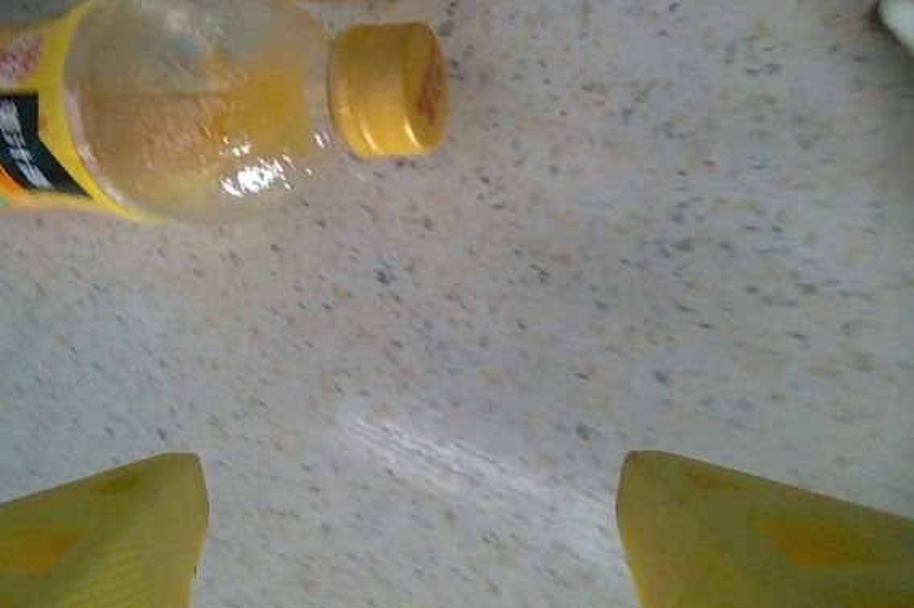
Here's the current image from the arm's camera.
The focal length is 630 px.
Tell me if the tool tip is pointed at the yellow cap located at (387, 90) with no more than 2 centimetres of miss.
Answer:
No
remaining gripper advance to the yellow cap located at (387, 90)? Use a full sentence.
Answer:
Counting only the direction the gripper points, the yellow cap located at (387, 90) is ahead of the jaw tips by 6.7 centimetres.
